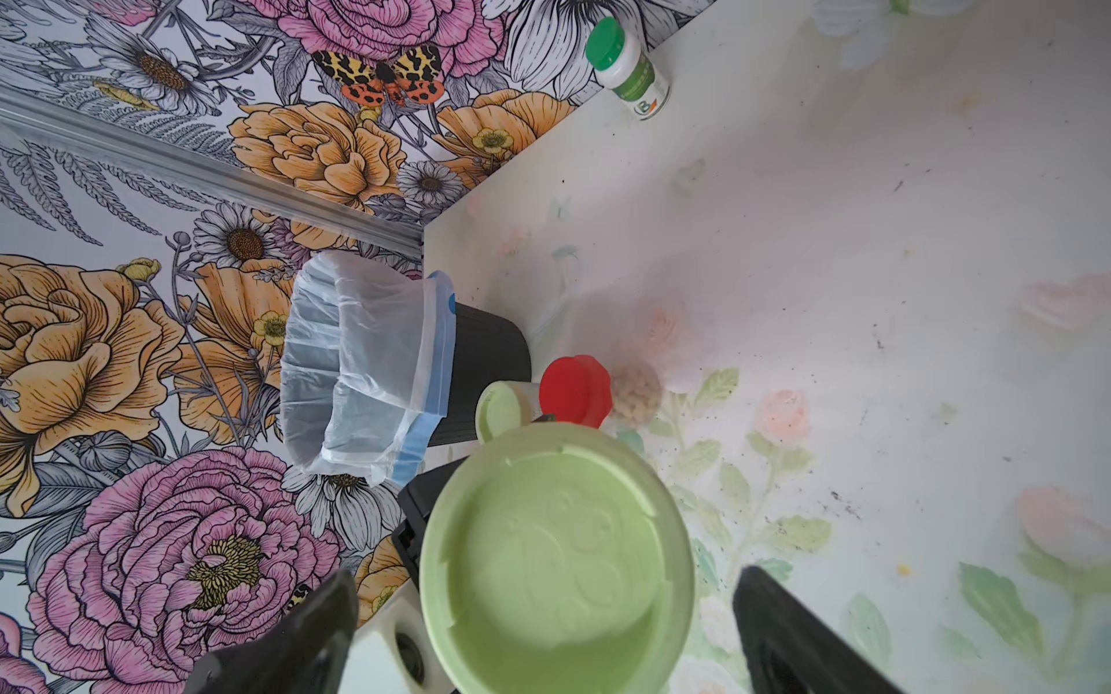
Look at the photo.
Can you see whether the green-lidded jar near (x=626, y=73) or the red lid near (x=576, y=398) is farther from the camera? The green-lidded jar.
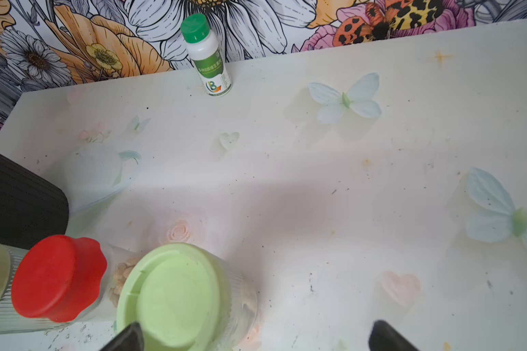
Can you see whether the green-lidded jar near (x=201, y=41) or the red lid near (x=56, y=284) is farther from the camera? The green-lidded jar.
